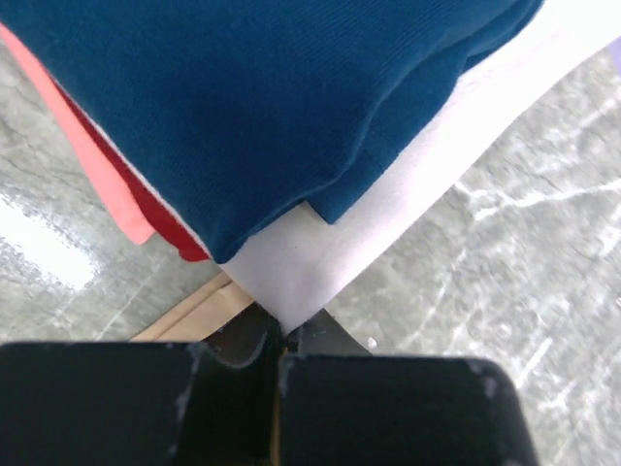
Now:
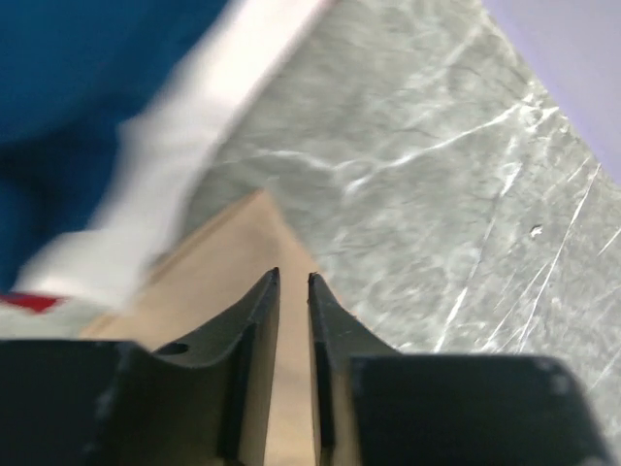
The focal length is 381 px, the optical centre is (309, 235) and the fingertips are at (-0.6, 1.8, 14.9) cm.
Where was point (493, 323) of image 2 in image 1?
[566, 381]
